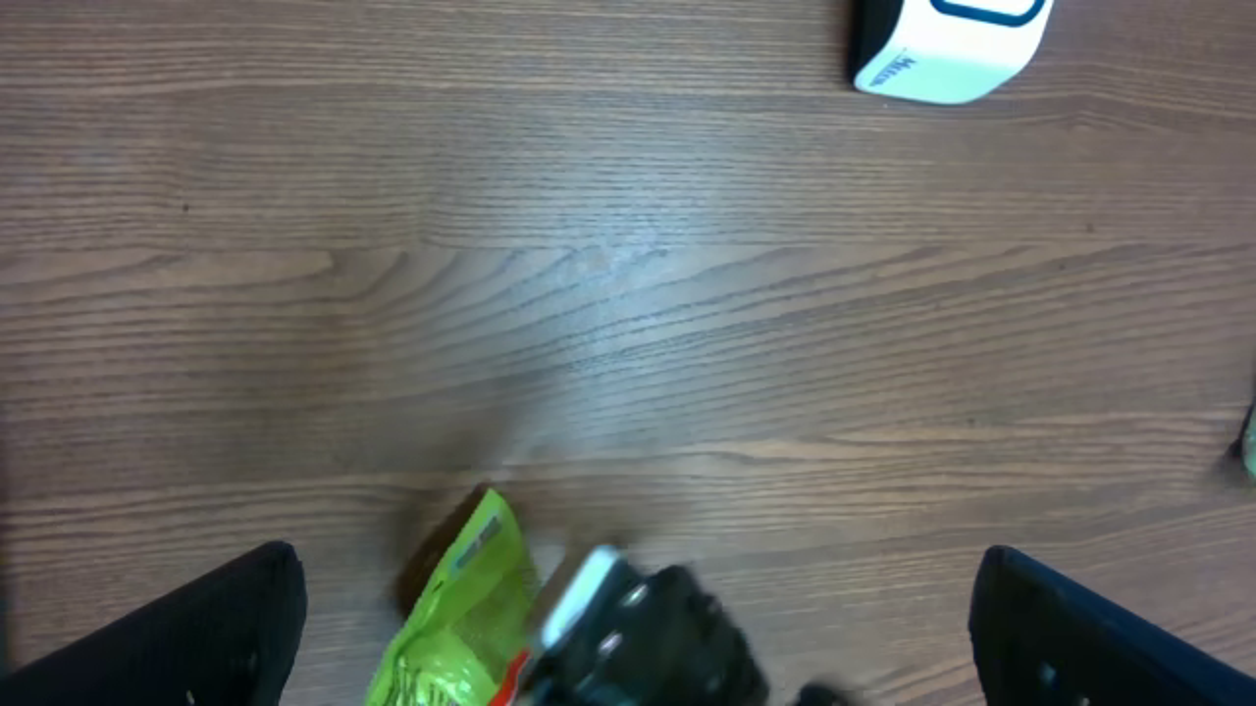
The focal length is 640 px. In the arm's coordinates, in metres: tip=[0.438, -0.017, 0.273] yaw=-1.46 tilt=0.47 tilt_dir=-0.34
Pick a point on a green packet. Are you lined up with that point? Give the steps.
Green packet: pixel (460, 640)
Going straight down, the gripper lands at: (524, 393)
Gap right in the image: about -0.034 m
Gap up in the image: about -0.112 m
Image right, in the arm's axes = (cos(yaw), sin(yaw)) = (cos(-1.46), sin(-1.46)) = (0.111, -0.994)
Image up, in the arm's axes = (-sin(yaw), cos(yaw)) = (0.994, 0.111)
Move = gap right * image right + gap up * image up = -0.034 * (0.111, -0.994) + (-0.112) * (0.994, 0.111) = (-0.115, 0.021) m
Target = tip + move = (0.438, -0.017) + (-0.115, 0.021) = (0.323, 0.004) m
Distance to move = sqrt((-0.115)^2 + 0.021^2) = 0.117 m
Lined up (within 0.02 m)? 0.117 >= 0.02, so no
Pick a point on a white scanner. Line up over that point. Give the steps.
White scanner: pixel (944, 50)
Going straight down, the gripper lands at: (524, 393)
Gap right in the image: about 0.224 m
Gap up in the image: about 0.192 m
Image right, in the arm's axes = (cos(yaw), sin(yaw)) = (cos(-1.46), sin(-1.46)) = (0.111, -0.994)
Image up, in the arm's axes = (-sin(yaw), cos(yaw)) = (0.994, 0.111)
Move = gap right * image right + gap up * image up = 0.224 * (0.111, -0.994) + 0.192 * (0.994, 0.111) = (0.216, -0.201) m
Target = tip + move = (0.438, -0.017) + (0.216, -0.201) = (0.654, -0.218) m
Distance to move = sqrt(0.216^2 + (-0.201)^2) = 0.295 m
Lined up before moving (within 0.02 m)? 0.295 >= 0.02, so no
